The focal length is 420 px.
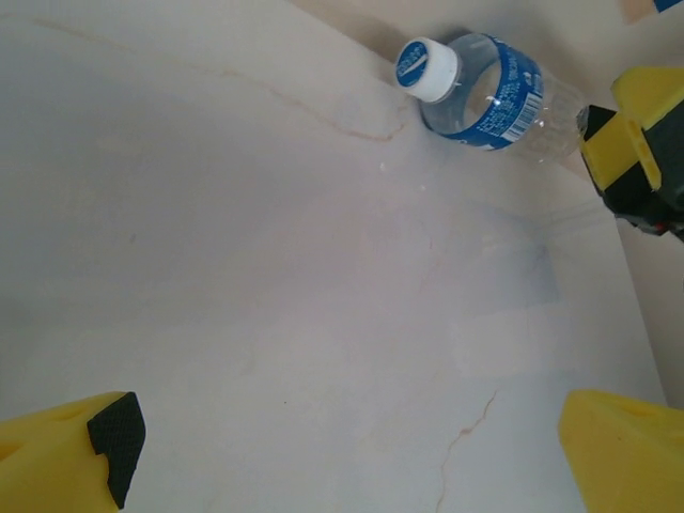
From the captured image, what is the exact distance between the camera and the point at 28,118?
0.395 feet

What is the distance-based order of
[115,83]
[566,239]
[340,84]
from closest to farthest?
[115,83] < [340,84] < [566,239]

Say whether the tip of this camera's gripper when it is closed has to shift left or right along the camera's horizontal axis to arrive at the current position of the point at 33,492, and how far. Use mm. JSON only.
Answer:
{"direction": "left", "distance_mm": 49}

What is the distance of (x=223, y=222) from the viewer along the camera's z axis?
155 millimetres

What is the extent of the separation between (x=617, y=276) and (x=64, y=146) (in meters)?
0.56

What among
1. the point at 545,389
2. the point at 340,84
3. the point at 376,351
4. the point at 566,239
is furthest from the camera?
the point at 566,239

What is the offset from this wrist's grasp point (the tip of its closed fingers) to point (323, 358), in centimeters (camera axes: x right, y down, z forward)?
(-0.9, 0.7, 7.7)

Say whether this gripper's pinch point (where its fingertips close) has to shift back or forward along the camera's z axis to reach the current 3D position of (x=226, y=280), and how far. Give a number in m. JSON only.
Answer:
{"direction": "forward", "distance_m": 0.057}

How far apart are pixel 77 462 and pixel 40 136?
0.313ft

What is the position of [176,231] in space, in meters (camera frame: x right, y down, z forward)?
(-0.056, -0.008, 0.142)

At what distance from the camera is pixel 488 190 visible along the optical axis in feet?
1.04

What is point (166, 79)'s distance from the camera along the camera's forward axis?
0.15 m

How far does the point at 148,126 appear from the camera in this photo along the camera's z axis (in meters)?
0.14

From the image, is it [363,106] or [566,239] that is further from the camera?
[566,239]

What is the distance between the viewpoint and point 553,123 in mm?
306

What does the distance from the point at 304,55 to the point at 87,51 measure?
104mm

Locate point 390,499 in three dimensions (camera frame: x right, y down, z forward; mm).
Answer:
(20, 103, 176)

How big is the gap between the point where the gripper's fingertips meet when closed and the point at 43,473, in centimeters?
5.6

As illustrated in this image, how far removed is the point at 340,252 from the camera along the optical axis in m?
0.19

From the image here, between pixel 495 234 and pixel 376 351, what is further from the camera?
pixel 495 234

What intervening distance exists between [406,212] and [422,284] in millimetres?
42

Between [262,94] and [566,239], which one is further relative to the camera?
[566,239]

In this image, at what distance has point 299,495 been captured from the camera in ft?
0.49

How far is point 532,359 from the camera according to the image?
295 mm

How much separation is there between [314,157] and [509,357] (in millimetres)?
183

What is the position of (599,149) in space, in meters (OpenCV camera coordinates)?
(0.191, -0.079, 0.310)

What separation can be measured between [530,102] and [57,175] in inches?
9.79
